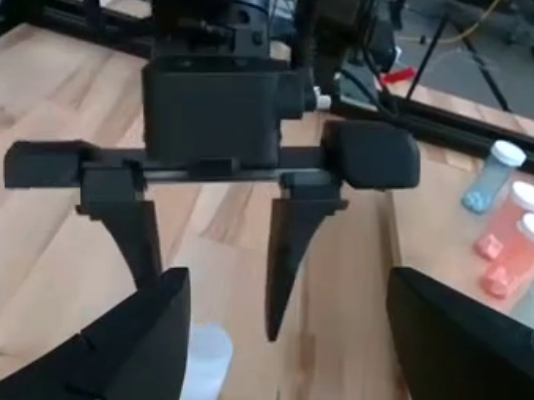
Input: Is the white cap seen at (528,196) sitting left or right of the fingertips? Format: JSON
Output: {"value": "right"}
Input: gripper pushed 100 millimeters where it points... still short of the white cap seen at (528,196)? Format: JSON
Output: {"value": true}
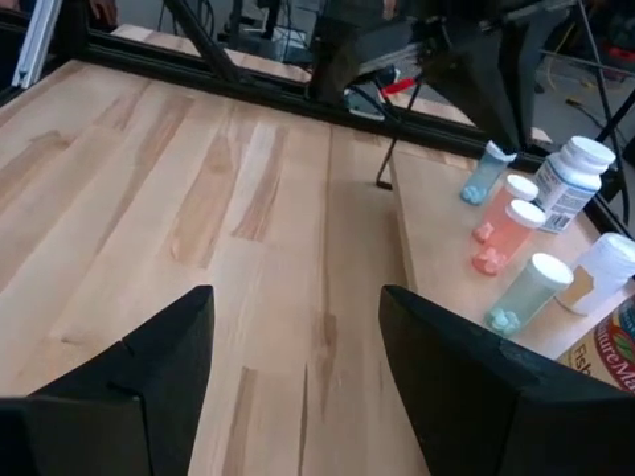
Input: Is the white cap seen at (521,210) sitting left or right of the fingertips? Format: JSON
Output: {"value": "right"}
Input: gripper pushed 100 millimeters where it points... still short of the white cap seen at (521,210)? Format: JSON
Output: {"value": true}
